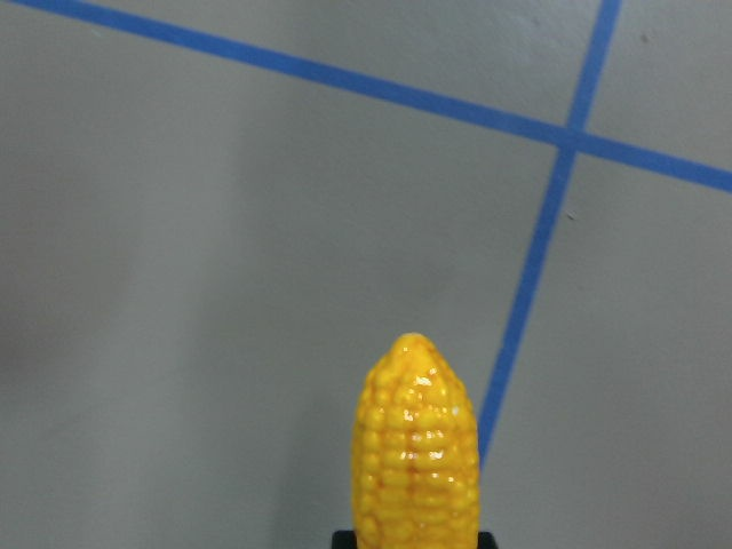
| the spot at pixel column 655, row 514 distance from lens (millimeters) | 289 |
| 3D distance between the spot at pixel column 562, row 21 and the spot at pixel column 725, row 189 (millimeters) | 120 |
| the spot at pixel column 140, row 239 range from camera (millimeters) | 299 |
| depth at the spot at pixel column 110, row 347 (millimeters) | 306 |
